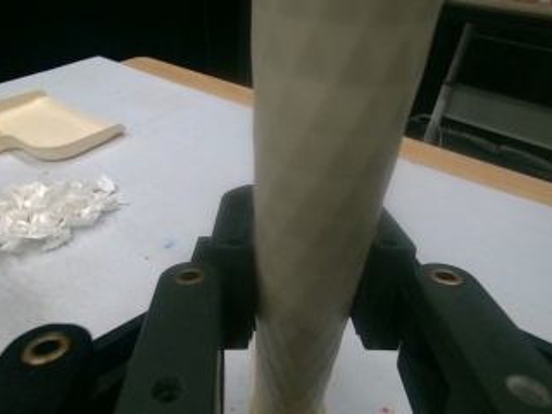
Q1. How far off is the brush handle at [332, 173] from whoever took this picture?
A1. 2.3 inches

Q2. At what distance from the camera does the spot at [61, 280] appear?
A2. 10.9 inches

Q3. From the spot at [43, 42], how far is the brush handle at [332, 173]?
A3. 52.9 inches

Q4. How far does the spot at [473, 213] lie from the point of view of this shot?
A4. 14.9 inches

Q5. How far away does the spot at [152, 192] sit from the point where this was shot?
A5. 14.6 inches

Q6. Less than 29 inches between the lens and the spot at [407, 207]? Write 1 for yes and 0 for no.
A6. 1

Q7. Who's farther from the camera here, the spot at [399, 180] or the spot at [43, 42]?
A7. the spot at [43, 42]

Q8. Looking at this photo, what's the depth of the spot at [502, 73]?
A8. 56.9 inches

